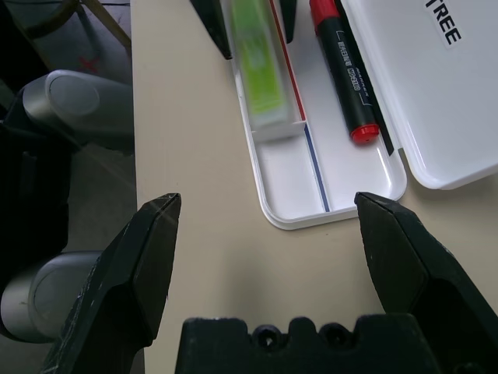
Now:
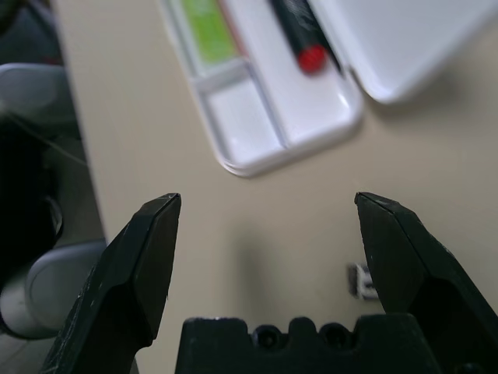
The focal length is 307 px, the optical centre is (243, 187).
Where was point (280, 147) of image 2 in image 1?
[323, 208]
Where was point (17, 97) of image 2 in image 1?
[63, 102]
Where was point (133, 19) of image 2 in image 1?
[201, 62]
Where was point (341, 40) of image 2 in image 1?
[395, 122]
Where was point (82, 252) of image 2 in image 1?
[91, 263]
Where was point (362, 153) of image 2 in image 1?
hidden
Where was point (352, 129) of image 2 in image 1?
hidden
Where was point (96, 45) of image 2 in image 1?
[162, 78]
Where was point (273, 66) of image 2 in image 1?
[326, 131]
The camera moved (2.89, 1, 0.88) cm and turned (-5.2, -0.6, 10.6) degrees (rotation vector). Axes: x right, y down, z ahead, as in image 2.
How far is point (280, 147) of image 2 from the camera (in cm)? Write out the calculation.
Same point in image 1: (323, 208)
Lens distortion: small
Corrected for the turn = (323, 208) rotated by (5.2, 0.6, -10.6) degrees = (326, 165)
Shift in x = 326 - 280 = 46 px
Pixels from centre = 326 - 243 = 83 px
Depth = (focal length * move right - pixels from centre * move ahead) / shift = (307 * 2.89 - 83 * 0.88) / 46 = (887.23 - 73.04) / 46 = 814.19 / 46 = 17.7 cm
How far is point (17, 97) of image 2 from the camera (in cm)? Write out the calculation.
Same point in image 1: (63, 102)
Lens distortion: small
Corrected for the turn = (63, 102) rotated by (5.2, 0.6, -10.6) degrees = (48, 107)
Shift in x = 48 - 17 = 31 px
Pixels from centre = 48 - 243 = -195 px
Depth = (focal length * move right - pixels from centre * move ahead) / shift = (307 * 2.89 - (-195) * 0.88) / 31 = (887.23 - (-171.6)) / 31 = 1058.83 / 31 = 34.2 cm
